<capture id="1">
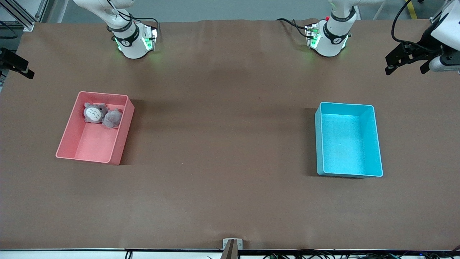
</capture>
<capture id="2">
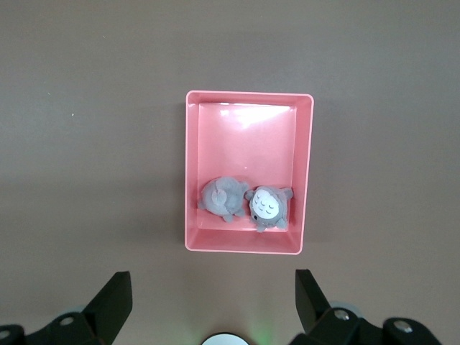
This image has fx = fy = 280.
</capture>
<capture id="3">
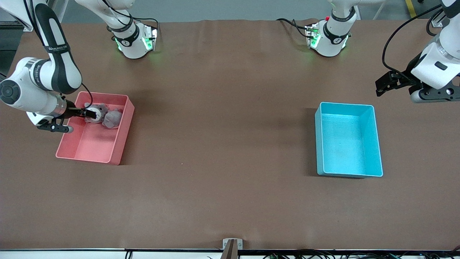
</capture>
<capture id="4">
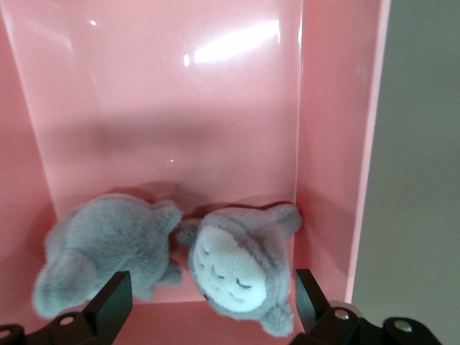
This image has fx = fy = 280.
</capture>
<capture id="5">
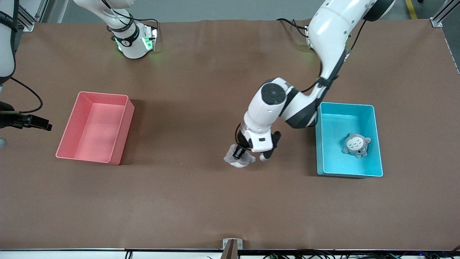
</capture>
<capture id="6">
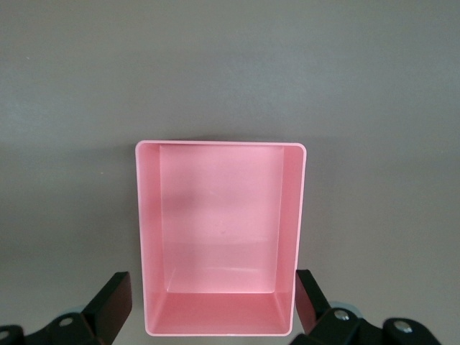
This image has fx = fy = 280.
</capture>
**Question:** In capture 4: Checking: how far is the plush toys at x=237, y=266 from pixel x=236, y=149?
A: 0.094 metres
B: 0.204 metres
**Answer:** A

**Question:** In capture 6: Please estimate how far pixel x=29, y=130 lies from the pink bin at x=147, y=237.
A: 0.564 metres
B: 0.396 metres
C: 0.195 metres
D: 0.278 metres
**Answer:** D

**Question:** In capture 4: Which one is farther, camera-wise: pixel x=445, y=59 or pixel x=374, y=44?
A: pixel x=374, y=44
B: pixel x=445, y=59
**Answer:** B

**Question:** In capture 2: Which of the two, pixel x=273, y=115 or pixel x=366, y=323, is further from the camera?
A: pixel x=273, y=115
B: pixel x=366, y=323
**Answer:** A

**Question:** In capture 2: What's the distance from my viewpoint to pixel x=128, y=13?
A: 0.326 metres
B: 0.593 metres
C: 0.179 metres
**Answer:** B

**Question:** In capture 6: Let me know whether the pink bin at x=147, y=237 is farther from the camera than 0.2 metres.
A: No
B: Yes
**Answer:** B

